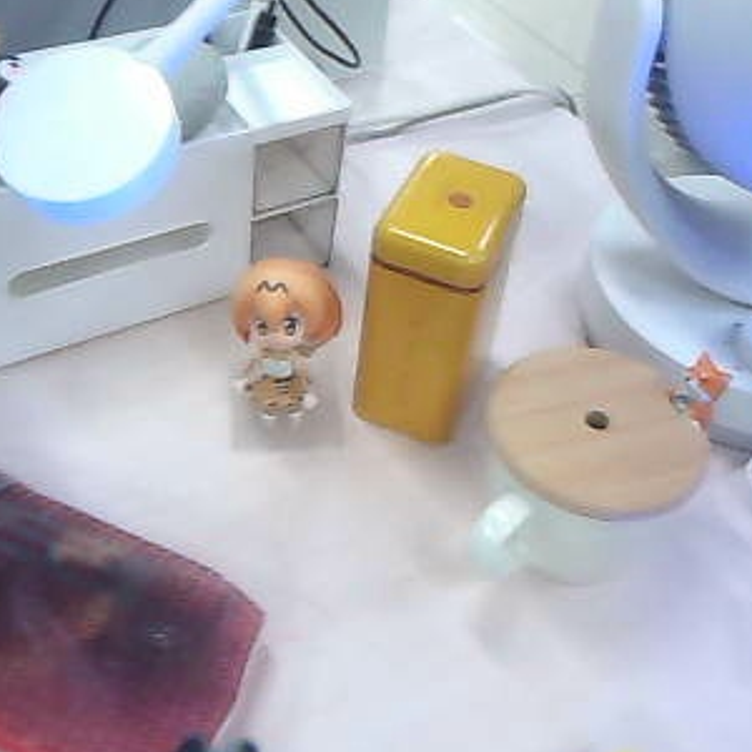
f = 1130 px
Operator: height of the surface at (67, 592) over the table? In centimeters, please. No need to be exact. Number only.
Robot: 4
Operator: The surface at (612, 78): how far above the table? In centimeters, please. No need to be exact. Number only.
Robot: 18
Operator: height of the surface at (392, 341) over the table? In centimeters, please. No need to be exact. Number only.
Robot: 7
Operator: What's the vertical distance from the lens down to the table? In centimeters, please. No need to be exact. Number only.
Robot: 47
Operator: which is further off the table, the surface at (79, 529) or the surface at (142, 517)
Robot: surface at (79, 529)
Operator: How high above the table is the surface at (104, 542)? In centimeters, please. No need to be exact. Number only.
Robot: 4
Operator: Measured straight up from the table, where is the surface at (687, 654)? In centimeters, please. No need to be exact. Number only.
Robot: 0
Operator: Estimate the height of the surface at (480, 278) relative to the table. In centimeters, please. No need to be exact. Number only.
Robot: 12
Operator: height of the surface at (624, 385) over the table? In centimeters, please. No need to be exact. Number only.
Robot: 8
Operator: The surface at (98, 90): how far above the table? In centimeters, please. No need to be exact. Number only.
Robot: 26
